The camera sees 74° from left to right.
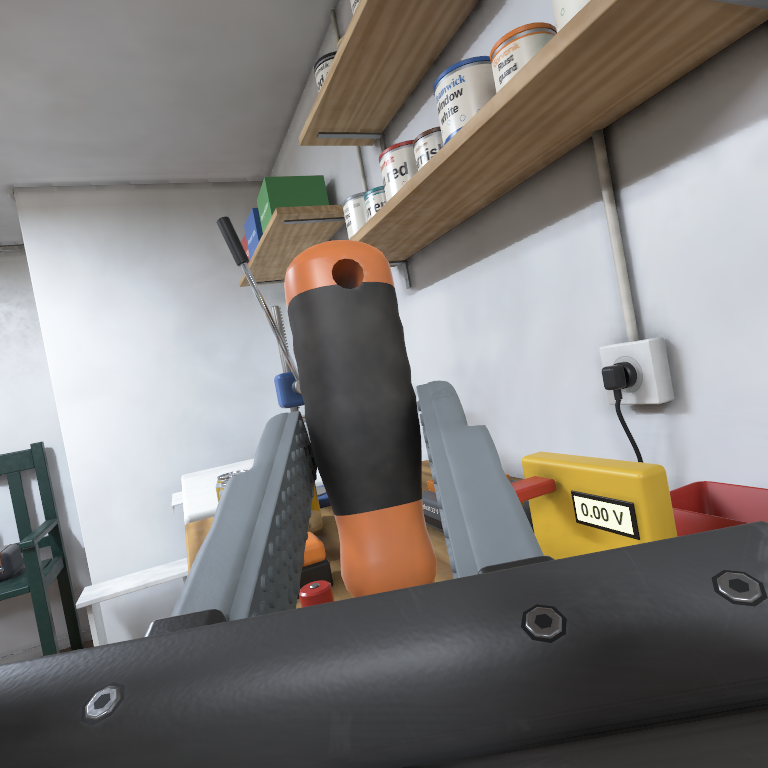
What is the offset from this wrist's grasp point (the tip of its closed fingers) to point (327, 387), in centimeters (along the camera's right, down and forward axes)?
(-0.9, -1.2, -1.6)

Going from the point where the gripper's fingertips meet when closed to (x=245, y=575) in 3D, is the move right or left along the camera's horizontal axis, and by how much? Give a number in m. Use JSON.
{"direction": "left", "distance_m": 0.019}

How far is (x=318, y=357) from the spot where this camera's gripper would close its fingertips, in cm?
2.8

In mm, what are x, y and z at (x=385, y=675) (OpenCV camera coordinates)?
(0, 31, 54)

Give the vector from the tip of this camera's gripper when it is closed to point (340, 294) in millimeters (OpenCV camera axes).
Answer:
(-6, -37, -13)

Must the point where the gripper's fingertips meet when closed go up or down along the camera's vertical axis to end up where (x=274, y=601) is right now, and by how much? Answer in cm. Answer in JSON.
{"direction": "down", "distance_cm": 2.7}

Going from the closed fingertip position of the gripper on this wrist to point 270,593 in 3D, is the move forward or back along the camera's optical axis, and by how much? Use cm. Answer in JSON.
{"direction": "back", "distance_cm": 5.9}

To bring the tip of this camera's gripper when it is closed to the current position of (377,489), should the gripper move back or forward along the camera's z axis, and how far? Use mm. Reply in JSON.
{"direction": "back", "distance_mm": 18}

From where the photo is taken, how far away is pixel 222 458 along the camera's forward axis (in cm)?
229.4

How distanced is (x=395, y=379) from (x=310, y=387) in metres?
0.023

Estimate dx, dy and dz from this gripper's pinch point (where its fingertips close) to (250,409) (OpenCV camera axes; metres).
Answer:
(-0.610, 0.105, 2.199)

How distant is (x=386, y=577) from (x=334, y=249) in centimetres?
8.9

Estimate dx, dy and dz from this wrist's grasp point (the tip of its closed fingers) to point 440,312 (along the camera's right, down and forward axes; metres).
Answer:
(0.136, -0.177, 1.020)

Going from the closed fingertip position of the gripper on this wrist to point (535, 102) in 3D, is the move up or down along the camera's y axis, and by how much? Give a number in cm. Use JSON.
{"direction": "up", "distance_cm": 32.9}

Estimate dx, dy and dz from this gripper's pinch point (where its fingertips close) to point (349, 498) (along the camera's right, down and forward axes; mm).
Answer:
(-3, 17, -18)

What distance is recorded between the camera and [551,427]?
893 millimetres

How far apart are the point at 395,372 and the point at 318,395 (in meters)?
0.022

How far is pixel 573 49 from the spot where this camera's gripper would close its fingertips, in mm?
502

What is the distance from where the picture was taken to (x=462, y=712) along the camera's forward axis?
4.9 centimetres

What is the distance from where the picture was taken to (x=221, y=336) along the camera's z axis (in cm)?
231.9
